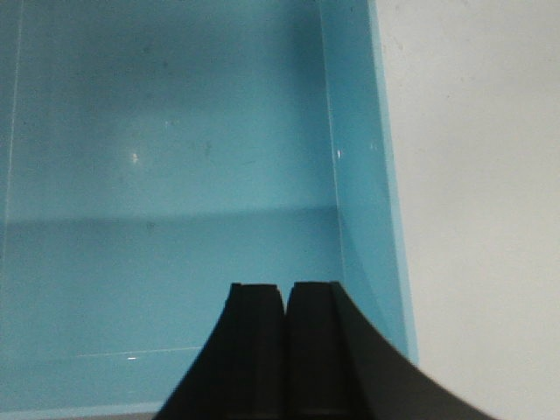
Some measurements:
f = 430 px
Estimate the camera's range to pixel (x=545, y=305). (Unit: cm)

27.8 centimeters

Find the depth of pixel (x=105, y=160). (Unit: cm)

28.5 centimeters

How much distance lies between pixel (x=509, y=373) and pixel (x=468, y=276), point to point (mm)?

62 millimeters

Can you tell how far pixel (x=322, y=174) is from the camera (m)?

0.291 meters

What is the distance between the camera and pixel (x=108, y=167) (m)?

0.284 meters

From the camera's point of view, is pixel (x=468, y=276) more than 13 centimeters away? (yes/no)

yes

